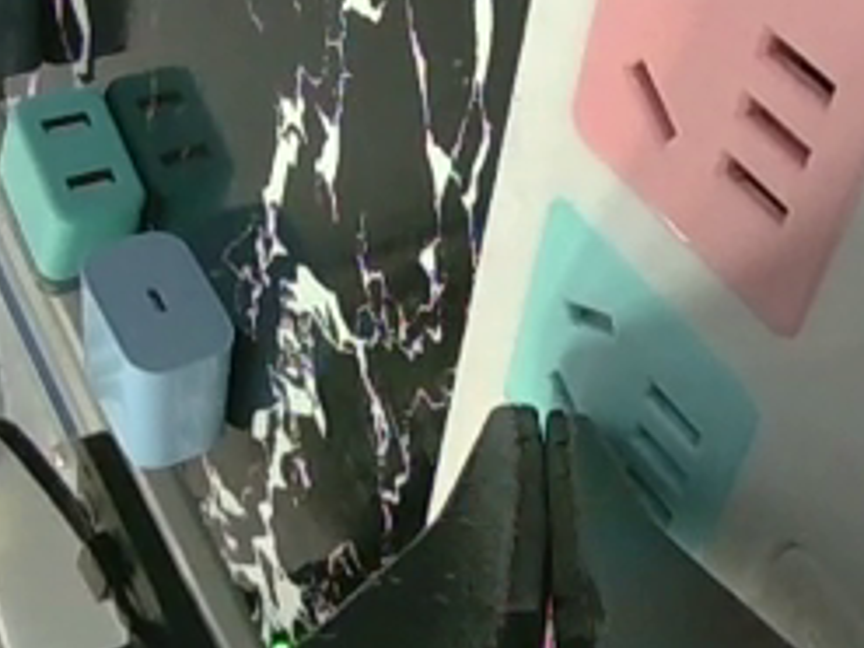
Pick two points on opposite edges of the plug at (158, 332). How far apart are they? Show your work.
Physical size ≈ 6.0 cm
Edges: (151, 232), (169, 466)
Size in pixels = √((169 - 151)² + (466 - 232)²) = 235 px
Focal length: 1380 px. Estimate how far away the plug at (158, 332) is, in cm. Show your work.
Depth = focal length · physical size / size in pixels = 1380 · 6.0 / 235 = 35.2 cm
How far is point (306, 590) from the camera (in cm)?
34.6
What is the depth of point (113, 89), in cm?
36.1
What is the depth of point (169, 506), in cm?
45.3
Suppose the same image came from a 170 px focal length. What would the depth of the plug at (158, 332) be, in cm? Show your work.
Depth = focal length · physical size / size in pixels = 170 · 6.0 / 235 = 4.3 cm
